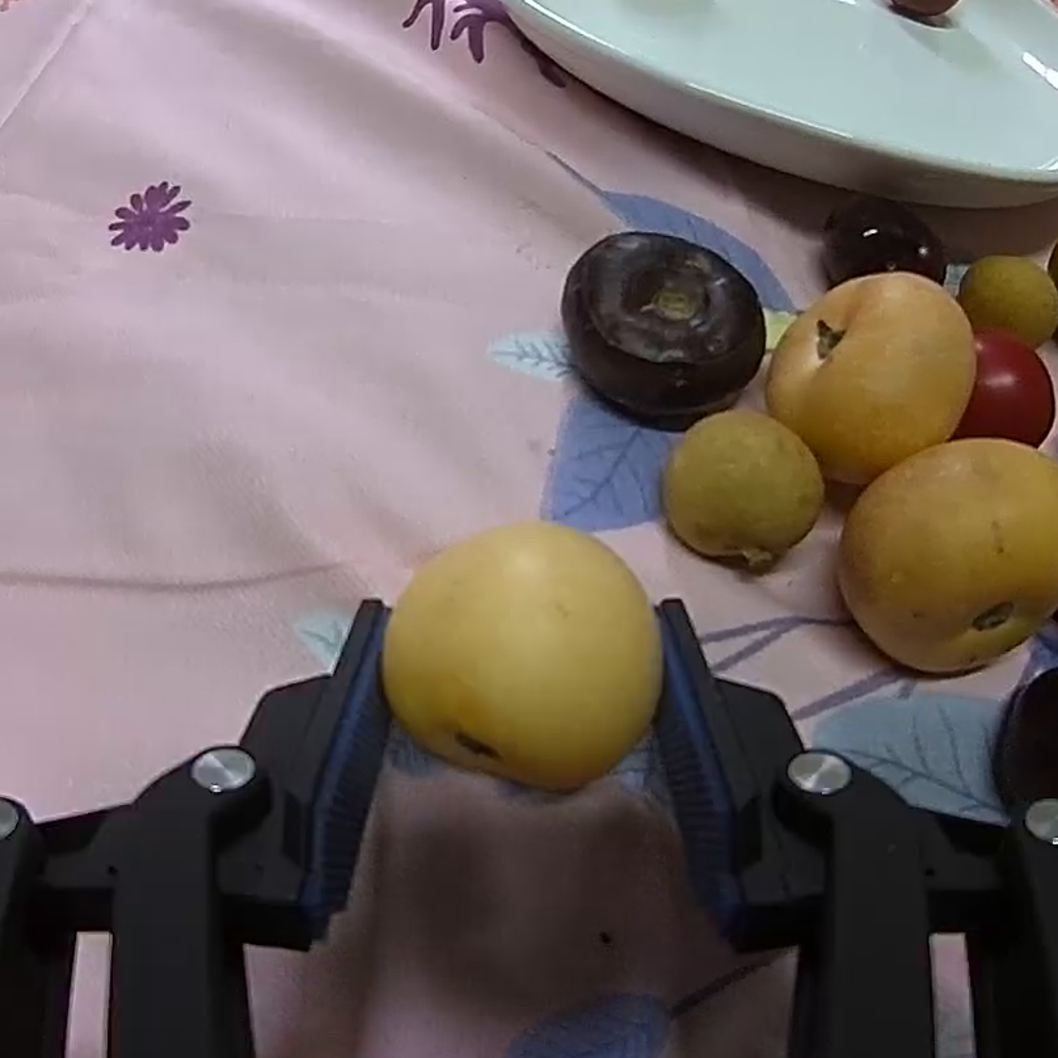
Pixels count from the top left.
If paper is unrolled rightward across the image from beyond both, which of the smooth tan fruit at x=871, y=371 or the pale yellow fruit at x=521, y=661 vanishes under it second? Answer in JSON. Answer: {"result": "the smooth tan fruit"}
Suppose someone mistakenly exchanged the positions of the smooth tan fruit at x=871, y=371 and the pale yellow fruit at x=521, y=661. Would the pale yellow fruit at x=521, y=661 end up on the right or left of the smooth tan fruit at x=871, y=371 from this camera's view? Answer in JSON. Answer: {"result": "right"}
